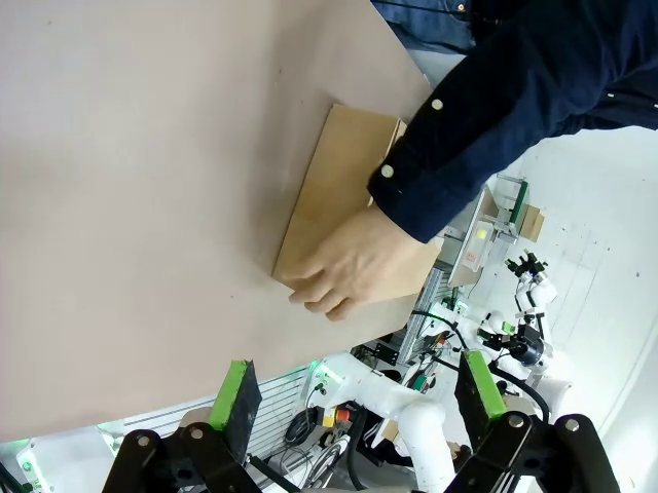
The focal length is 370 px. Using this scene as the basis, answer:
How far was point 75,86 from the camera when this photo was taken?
0.21m

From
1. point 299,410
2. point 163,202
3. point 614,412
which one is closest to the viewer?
point 163,202

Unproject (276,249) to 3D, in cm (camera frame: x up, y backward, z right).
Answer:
(0.4, -49.1, -7.0)

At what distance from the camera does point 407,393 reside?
3.227ft

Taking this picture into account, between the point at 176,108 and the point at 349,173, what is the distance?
0.22 meters

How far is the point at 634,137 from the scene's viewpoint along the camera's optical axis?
2688mm

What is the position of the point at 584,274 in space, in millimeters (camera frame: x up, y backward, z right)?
(-221, -3071, 2513)

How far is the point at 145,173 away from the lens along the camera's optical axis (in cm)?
29.8

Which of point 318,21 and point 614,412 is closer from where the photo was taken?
point 318,21

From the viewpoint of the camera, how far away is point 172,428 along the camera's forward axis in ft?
2.14

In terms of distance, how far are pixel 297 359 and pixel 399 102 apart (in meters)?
0.49

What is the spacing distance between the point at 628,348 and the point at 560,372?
9.918 feet

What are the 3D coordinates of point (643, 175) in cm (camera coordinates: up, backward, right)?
(78.4, -276.0, 318.6)

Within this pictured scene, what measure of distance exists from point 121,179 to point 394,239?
266 mm

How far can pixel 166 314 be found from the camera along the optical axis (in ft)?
1.24

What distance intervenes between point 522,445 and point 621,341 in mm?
3983

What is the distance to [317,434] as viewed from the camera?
121.9cm

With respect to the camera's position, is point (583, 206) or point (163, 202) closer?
point (163, 202)

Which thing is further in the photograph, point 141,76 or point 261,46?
point 261,46

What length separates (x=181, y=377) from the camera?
0.43 metres

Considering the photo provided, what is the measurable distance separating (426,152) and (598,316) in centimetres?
372.3

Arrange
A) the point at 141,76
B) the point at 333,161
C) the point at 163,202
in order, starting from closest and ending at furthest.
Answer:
the point at 141,76 → the point at 163,202 → the point at 333,161

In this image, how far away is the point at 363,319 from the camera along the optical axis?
2.767 ft
